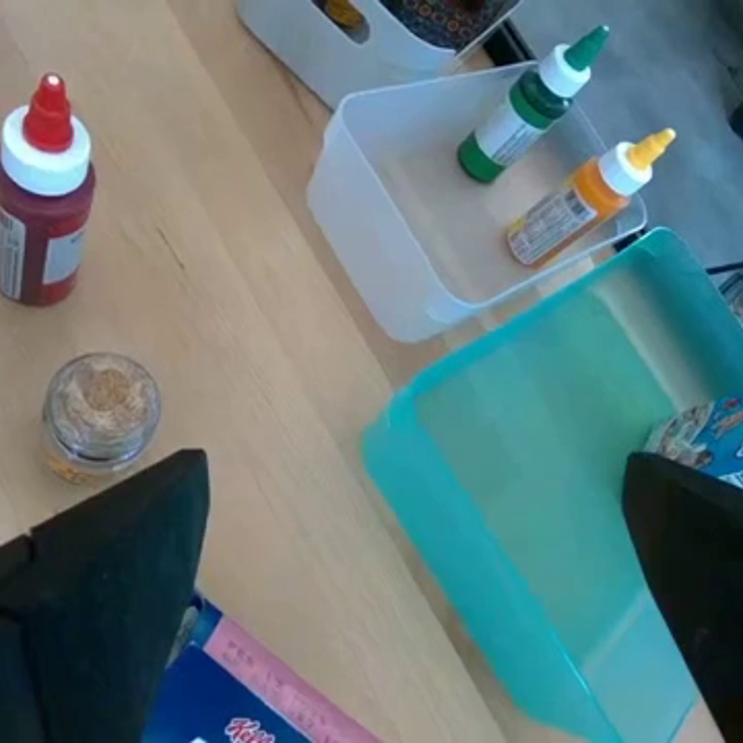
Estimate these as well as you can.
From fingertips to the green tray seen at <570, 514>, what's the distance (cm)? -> 30.7cm
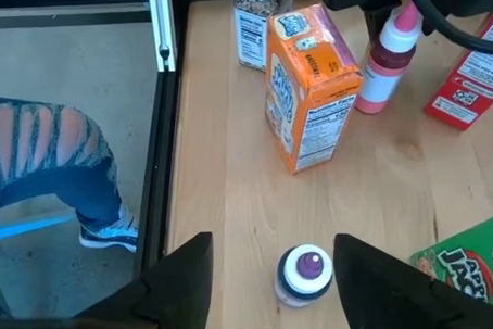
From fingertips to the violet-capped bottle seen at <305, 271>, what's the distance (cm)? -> 9.7cm
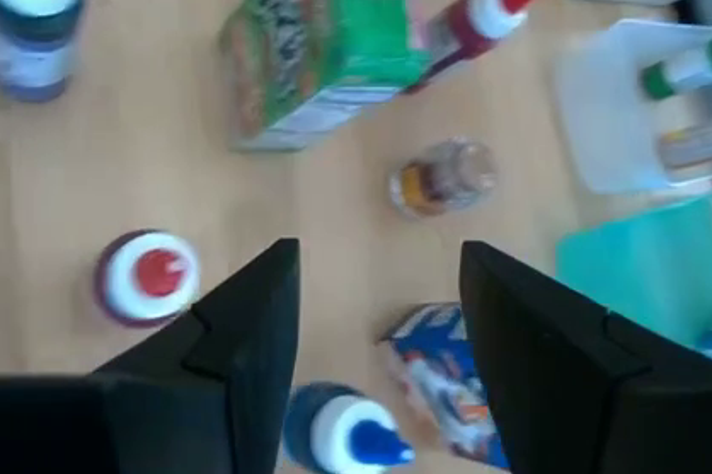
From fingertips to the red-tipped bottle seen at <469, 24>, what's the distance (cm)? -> 22.7cm
